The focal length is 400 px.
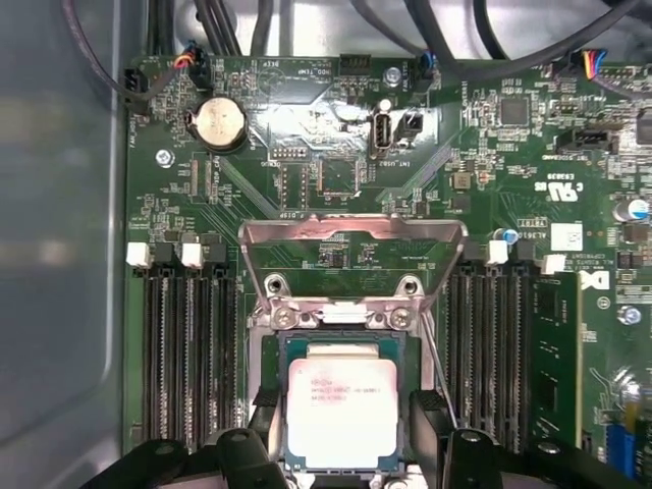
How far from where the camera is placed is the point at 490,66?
0.528 feet

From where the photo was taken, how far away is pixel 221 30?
0.591ft

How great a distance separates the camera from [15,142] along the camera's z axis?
11.0 cm

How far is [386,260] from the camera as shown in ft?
0.553

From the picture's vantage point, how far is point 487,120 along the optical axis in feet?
0.558

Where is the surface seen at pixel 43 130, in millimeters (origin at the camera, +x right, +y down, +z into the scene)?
(-86, -36, 121)

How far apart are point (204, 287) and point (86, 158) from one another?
64 millimetres

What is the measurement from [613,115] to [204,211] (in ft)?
0.586

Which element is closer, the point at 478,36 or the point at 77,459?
the point at 77,459

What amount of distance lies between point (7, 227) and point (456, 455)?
0.430 ft

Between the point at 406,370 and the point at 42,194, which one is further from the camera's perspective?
the point at 406,370

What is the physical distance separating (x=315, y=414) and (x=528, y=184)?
5.09 inches

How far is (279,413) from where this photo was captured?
5.15 inches

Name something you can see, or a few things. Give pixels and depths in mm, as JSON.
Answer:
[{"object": "board", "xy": [307, 183], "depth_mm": 169}, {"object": "cpu", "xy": [341, 409], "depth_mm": 158}, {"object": "socket", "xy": [288, 342], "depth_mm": 162}]

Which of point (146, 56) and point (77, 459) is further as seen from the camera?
point (146, 56)

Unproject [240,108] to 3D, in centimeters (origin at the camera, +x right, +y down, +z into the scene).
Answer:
(-3.5, -5.7, 16.3)

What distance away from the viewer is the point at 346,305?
166 millimetres

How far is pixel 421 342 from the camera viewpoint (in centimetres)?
16.6
